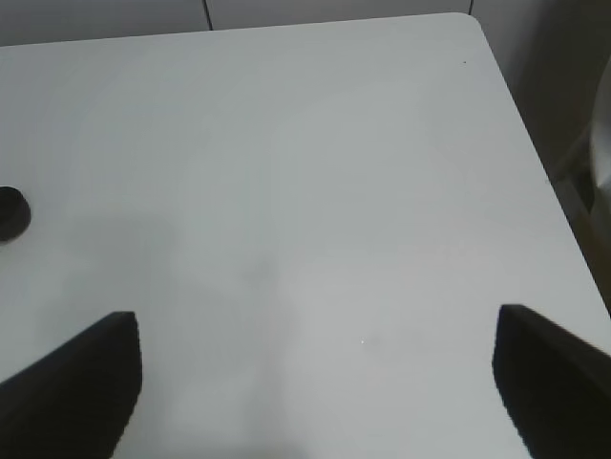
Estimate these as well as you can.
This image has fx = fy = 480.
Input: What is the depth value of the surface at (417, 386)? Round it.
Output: 15 in
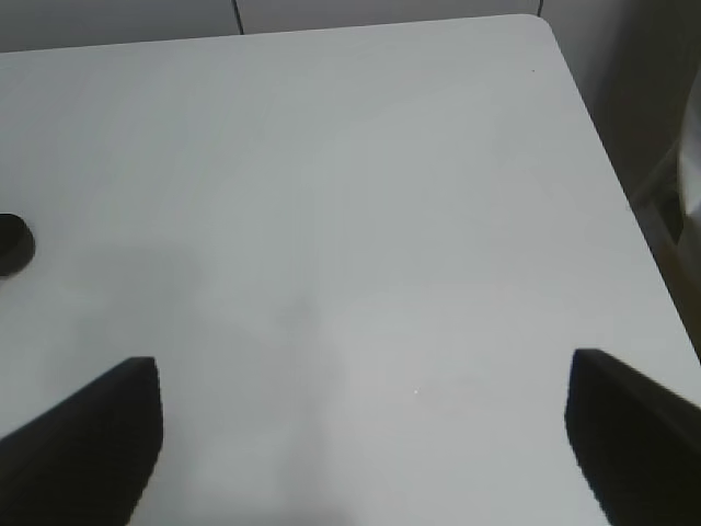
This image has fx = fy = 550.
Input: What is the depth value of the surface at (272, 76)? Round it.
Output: 23 in
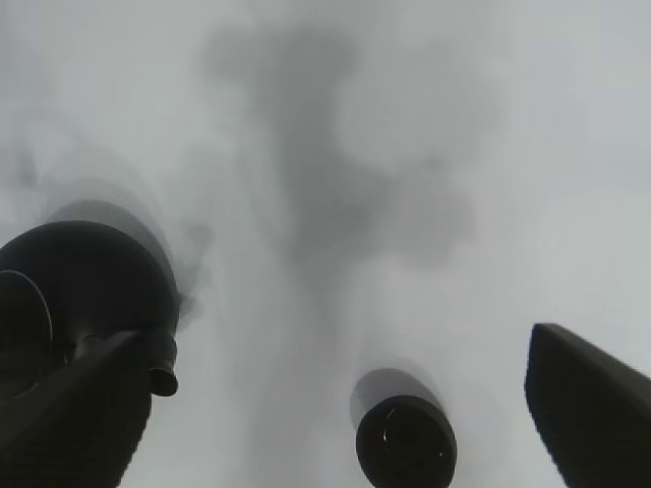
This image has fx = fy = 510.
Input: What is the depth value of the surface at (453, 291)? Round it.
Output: 12 in
